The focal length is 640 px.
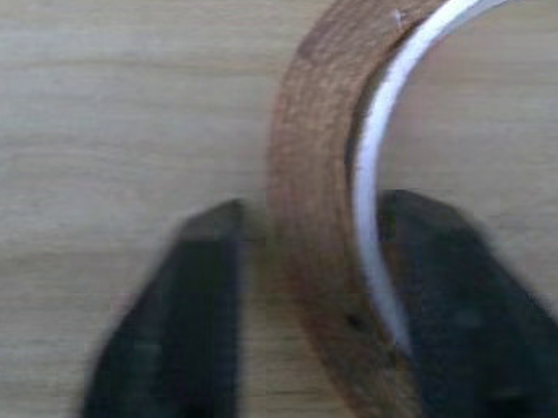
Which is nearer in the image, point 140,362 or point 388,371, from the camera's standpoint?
point 140,362

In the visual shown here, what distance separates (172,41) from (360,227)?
0.047 metres

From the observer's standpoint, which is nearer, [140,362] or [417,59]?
[140,362]

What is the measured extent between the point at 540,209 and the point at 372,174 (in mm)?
31

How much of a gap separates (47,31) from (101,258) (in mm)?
43

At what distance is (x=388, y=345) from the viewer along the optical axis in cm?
10.3

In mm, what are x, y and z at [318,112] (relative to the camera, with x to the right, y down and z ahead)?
(7, -16, 107)

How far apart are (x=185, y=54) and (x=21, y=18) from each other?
0.032 meters

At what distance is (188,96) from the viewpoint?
113 mm

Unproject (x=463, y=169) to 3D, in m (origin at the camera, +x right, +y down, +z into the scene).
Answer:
(0.031, -0.007, 0.111)

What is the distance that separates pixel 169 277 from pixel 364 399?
0.136 ft

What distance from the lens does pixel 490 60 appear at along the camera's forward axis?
0.112 m

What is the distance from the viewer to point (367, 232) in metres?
0.103

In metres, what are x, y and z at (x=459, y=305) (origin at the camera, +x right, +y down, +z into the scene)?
(0.022, 0.011, 0.078)

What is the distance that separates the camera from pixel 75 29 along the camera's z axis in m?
0.114

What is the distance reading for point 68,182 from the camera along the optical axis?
113 millimetres

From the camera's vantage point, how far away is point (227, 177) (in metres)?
0.111

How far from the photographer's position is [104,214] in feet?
0.368

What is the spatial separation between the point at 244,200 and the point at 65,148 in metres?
0.034

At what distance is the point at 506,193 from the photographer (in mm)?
111

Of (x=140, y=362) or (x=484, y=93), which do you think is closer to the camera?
(x=140, y=362)
